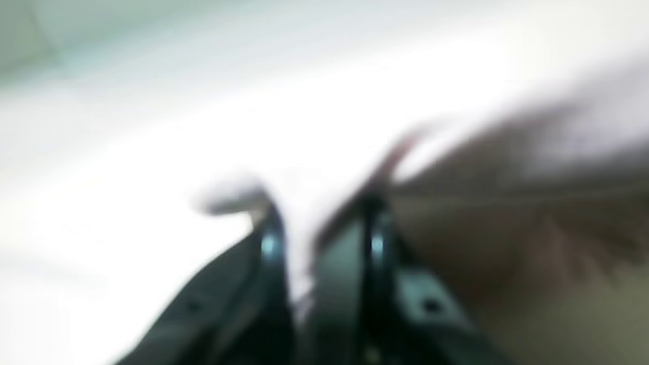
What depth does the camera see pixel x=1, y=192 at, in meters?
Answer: Roughly 0.484 m
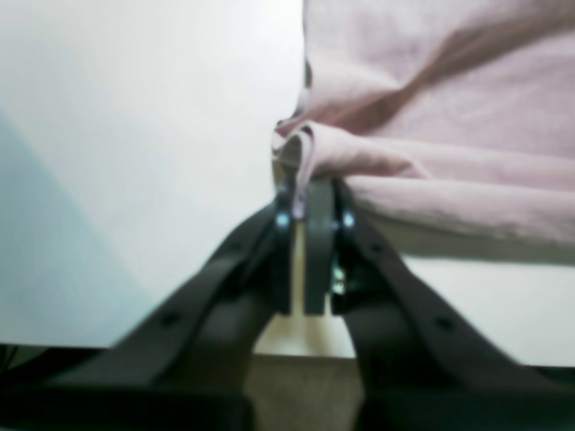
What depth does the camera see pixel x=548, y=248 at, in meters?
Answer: Roughly 0.163 m
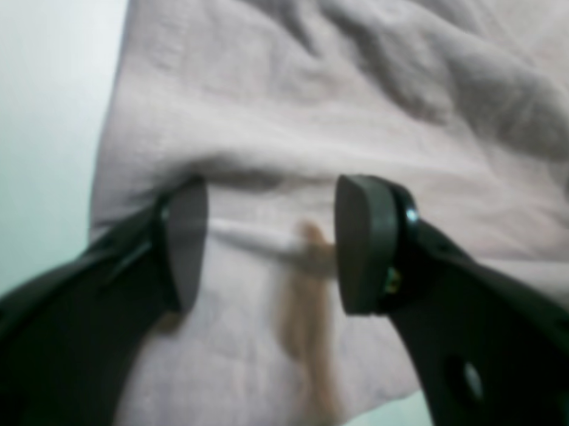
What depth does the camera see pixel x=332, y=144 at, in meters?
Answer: Roughly 0.136 m
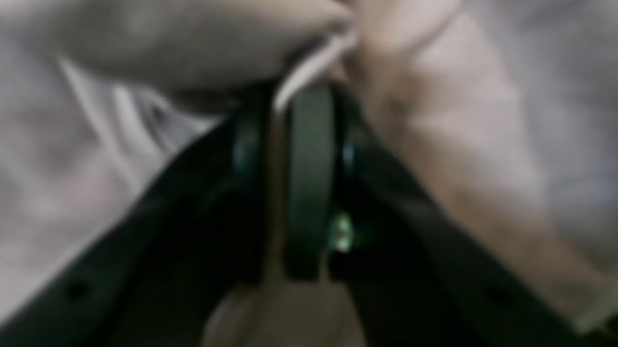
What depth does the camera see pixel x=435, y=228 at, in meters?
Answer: Roughly 0.075 m
